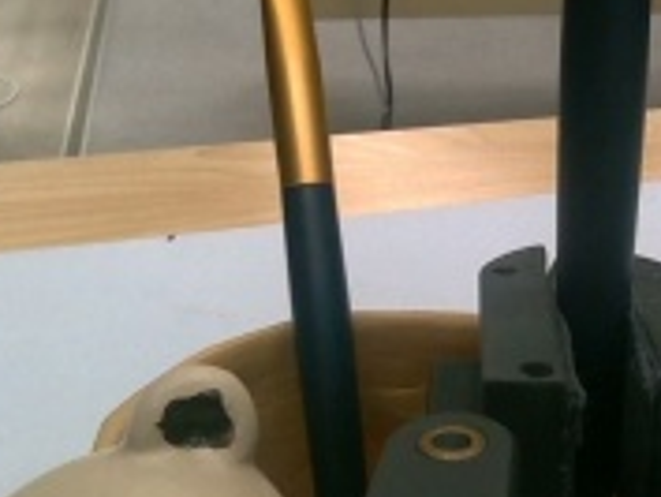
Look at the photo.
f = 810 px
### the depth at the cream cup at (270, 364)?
About 4.5 inches

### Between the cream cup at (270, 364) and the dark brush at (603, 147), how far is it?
About 2.2 inches

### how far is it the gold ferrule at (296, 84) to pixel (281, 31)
About 0.3 inches

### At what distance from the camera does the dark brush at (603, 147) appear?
About 3.2 inches

